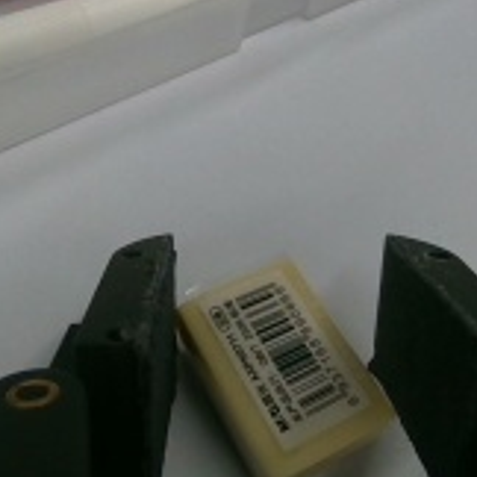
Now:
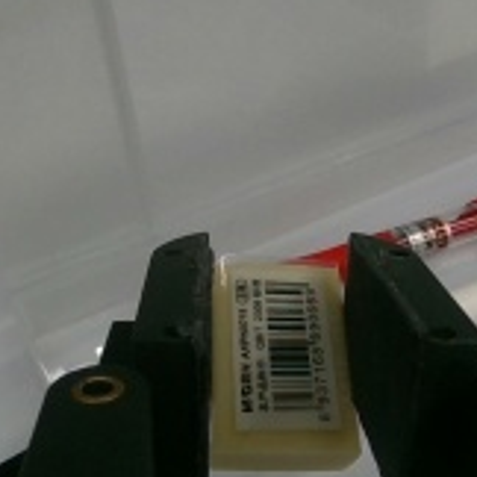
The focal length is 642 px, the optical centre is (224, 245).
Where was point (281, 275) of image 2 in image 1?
moved
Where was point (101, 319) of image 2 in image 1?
out of view
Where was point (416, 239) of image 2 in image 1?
out of view
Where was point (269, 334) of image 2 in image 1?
moved
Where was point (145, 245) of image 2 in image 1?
out of view
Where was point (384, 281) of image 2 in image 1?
on the gripper
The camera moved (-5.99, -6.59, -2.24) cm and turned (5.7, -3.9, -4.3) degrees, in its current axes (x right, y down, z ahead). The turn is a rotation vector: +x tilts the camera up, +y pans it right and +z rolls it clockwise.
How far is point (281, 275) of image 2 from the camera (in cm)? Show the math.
In image 1: it moved, so can't triangulate
Depth ≈ 10.4 cm
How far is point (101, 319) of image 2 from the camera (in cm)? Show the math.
In image 1: out of view, so can't triangulate
Depth ≈ 18.5 cm
